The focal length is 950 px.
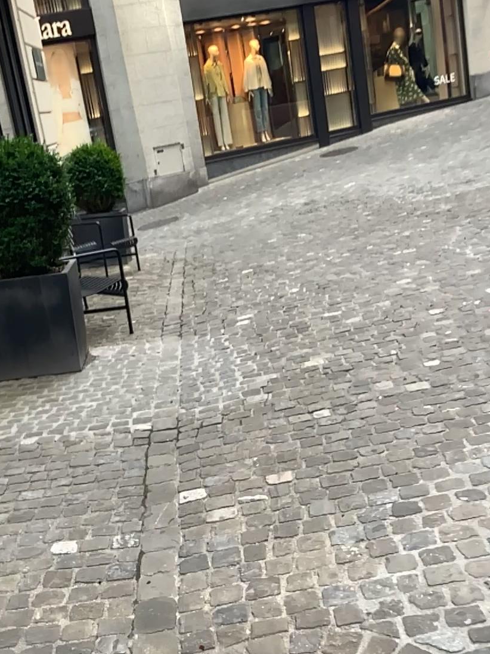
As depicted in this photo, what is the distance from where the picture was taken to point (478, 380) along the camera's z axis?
3.98m

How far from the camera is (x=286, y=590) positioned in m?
2.69

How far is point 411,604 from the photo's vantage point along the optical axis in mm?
2498

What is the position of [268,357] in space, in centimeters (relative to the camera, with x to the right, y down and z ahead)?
(12, 16, 493)

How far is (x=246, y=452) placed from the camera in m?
3.75

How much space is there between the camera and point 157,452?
394 centimetres

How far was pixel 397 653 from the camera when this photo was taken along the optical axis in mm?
2316

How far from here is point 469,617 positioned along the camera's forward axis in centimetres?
239

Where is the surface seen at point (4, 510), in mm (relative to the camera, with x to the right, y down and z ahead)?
(-905, 690, 3545)

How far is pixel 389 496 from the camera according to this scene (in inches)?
123

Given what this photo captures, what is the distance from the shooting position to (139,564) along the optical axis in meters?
3.00
